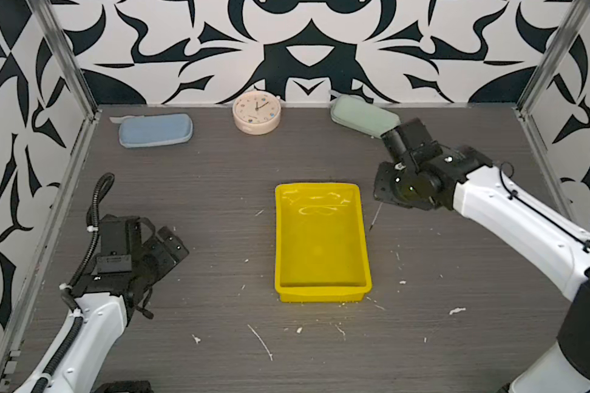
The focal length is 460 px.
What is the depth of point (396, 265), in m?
0.948
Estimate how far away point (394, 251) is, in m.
0.968
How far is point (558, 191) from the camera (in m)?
1.121
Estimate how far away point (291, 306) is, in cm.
88.5
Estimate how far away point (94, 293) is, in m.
0.598
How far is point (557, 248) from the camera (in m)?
0.488
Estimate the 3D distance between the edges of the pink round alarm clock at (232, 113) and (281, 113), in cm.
12.5
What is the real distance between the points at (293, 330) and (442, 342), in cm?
27.6
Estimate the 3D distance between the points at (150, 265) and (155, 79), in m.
0.603
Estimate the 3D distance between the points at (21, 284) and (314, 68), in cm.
83.1
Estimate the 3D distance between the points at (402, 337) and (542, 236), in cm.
44.2
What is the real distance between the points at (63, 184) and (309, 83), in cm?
67.4
